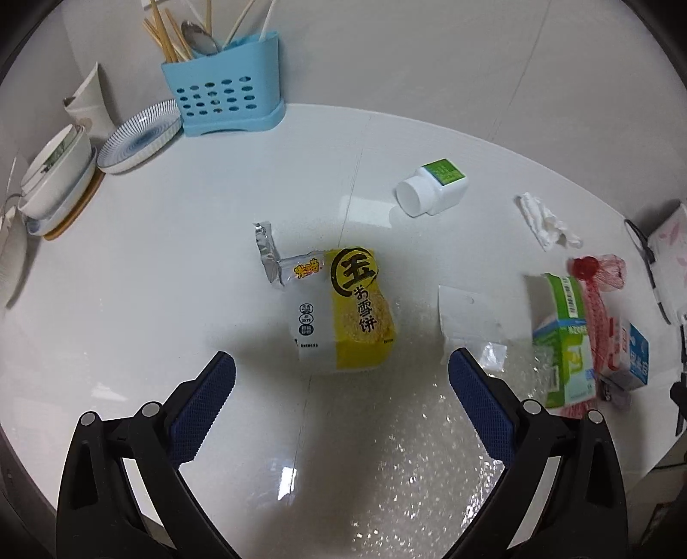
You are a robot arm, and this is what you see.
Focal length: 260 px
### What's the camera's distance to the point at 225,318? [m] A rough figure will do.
That's 0.20 m.

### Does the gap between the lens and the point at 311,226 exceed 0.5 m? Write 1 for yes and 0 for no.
0

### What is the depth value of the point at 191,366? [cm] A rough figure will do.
Around 19 cm.

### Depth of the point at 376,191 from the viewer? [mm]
About 266 mm from the camera.

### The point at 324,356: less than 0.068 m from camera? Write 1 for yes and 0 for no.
0

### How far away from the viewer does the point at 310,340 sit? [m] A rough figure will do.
About 0.17 m.

